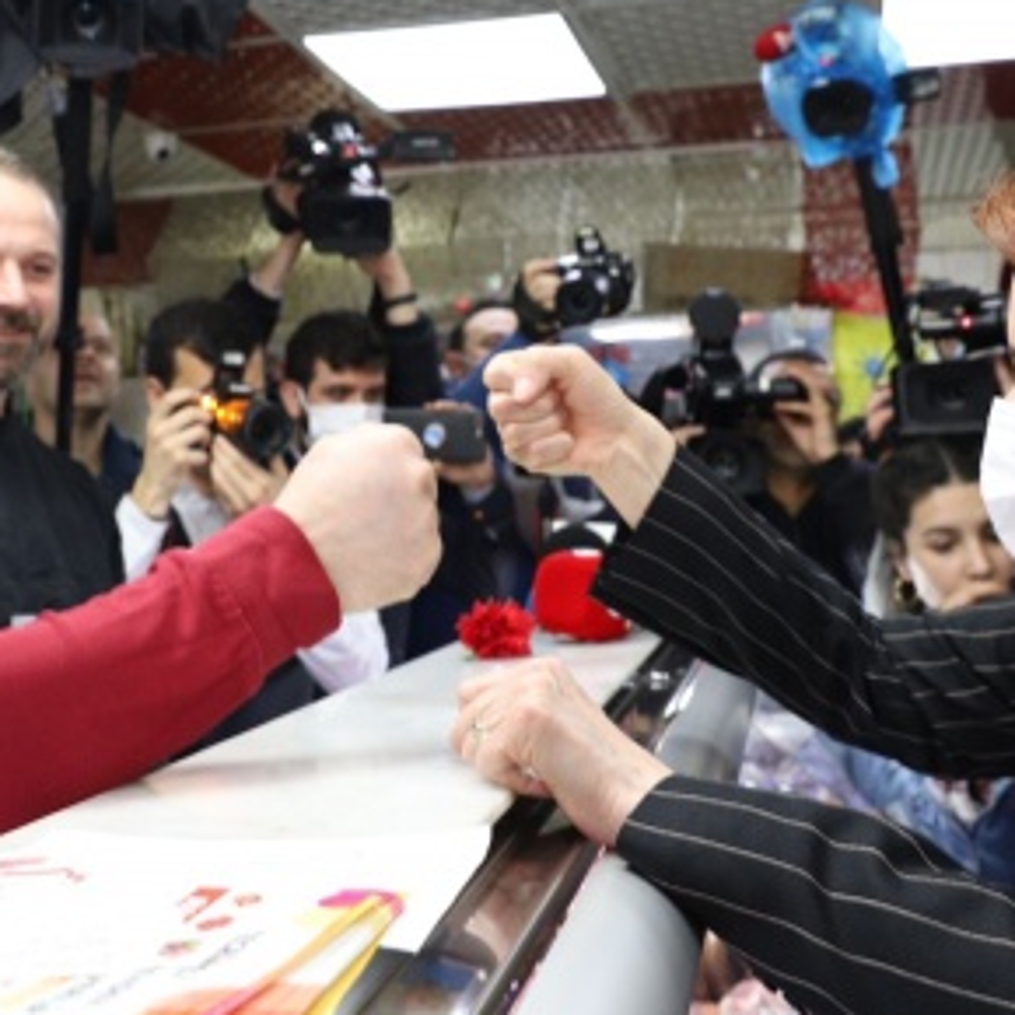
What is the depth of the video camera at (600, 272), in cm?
303.9
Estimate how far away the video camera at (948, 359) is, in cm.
240.0
